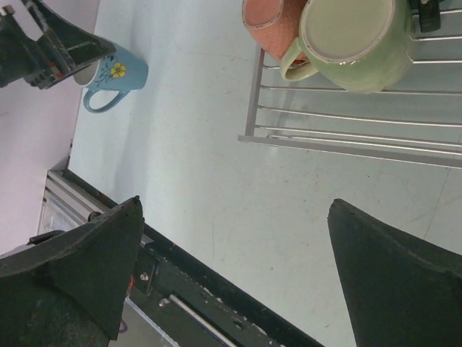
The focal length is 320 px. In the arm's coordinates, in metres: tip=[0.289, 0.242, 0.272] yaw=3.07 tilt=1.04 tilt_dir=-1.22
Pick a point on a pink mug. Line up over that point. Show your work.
Pink mug: at (272, 4)
Spot straight below the gripper: (368, 185)
Gap right in the picture: about -0.050 m
Gap up in the picture: about 0.162 m
Picture right, in the arm's axes = (cos(yaw), sin(yaw)) = (cos(3.07), sin(3.07)) = (-0.997, 0.072)
Picture up, in the arm's axes = (-sin(yaw), cos(yaw)) = (-0.072, -0.997)
Move = gap right * picture right + gap up * picture up = -0.050 * (-0.997, 0.072) + 0.162 * (-0.072, -0.997) = (0.038, -0.165) m
Goal = tip + move = (0.289, 0.242) + (0.038, -0.165) = (0.327, 0.077) m
Distance to move = sqrt(0.038^2 + (-0.165)^2) = 0.169 m
Lined up already (within 0.02 m)? 0.169 >= 0.02, so no
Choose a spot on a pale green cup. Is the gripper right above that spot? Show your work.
Pale green cup: at (355, 40)
Spot straight below the gripper: (368, 185)
Gap right in the picture: about 0.021 m (as if seen from straight overhead; perspective puts the point's pixel left of the landing spot)
Gap up in the picture: about 0.115 m
Picture right, in the arm's axes = (cos(yaw), sin(yaw)) = (cos(3.07), sin(3.07)) = (-0.997, 0.072)
Picture up, in the arm's axes = (-sin(yaw), cos(yaw)) = (-0.072, -0.997)
Move = gap right * picture right + gap up * picture up = 0.021 * (-0.997, 0.072) + 0.115 * (-0.072, -0.997) = (-0.029, -0.113) m
Goal = tip + move = (0.289, 0.242) + (-0.029, -0.113) = (0.260, 0.129) m
Distance to move = sqrt((-0.029)^2 + (-0.113)^2) = 0.117 m
Lined up (within 0.02 m)? 0.117 >= 0.02, so no
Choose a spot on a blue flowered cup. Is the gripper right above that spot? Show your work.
Blue flowered cup: at (118, 74)
Spot straight below the gripper: (368, 185)
Gap right in the picture: about -0.353 m
Gap up in the picture: about 0.166 m
Picture right, in the arm's axes = (cos(yaw), sin(yaw)) = (cos(3.07), sin(3.07)) = (-0.997, 0.072)
Picture up, in the arm's axes = (-sin(yaw), cos(yaw)) = (-0.072, -0.997)
Move = gap right * picture right + gap up * picture up = -0.353 * (-0.997, 0.072) + 0.166 * (-0.072, -0.997) = (0.340, -0.191) m
Goal = tip + move = (0.289, 0.242) + (0.340, -0.191) = (0.629, 0.051) m
Distance to move = sqrt(0.340^2 + (-0.191)^2) = 0.390 m
Lined up (within 0.02 m)? 0.390 >= 0.02, so no
